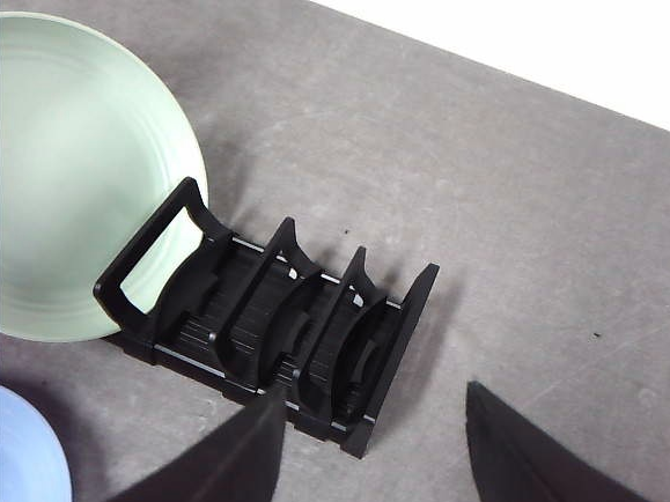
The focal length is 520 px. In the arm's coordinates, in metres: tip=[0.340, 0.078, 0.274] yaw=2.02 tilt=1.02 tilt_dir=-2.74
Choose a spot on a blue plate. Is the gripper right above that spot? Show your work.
Blue plate: pixel (24, 474)
Going straight down, the gripper lands: below the image
Offset right in the image ≈ -0.194 m
Offset up in the image ≈ 0.042 m
Image right, in the arm's axes = (cos(yaw), sin(yaw)) = (cos(2.02), sin(2.02)) = (-0.434, 0.901)
Image up, in the arm's axes = (-sin(yaw), cos(yaw)) = (-0.901, -0.434)
Move = offset right · image right + offset up · image up = -0.194 · (-0.434, 0.901) + 0.042 · (-0.901, -0.434) = (0.046, -0.193) m
Goal = tip + move = (0.340, 0.078) + (0.046, -0.193) = (0.386, -0.115) m
Length of the move = √(0.046² + (-0.193)²) = 0.198 m
Lined up (within 0.02 m)? 0.198 ≥ 0.02, so no
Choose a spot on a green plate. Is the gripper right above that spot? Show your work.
Green plate: pixel (78, 174)
Going straight down, the gripper lands: below the image
Offset right in the image ≈ -0.191 m
Offset up in the image ≈ 0.218 m
Image right, in the arm's axes = (cos(yaw), sin(yaw)) = (cos(2.02), sin(2.02)) = (-0.434, 0.901)
Image up, in the arm's axes = (-sin(yaw), cos(yaw)) = (-0.901, -0.434)
Move = offset right · image right + offset up · image up = -0.191 · (-0.434, 0.901) + 0.218 · (-0.901, -0.434) = (-0.114, -0.267) m
Goal = tip + move = (0.340, 0.078) + (-0.114, -0.267) = (0.226, -0.189) m
Length of the move = √((-0.114)² + (-0.267)²) = 0.290 m
Lined up (within 0.02 m)? 0.290 ≥ 0.02, so no
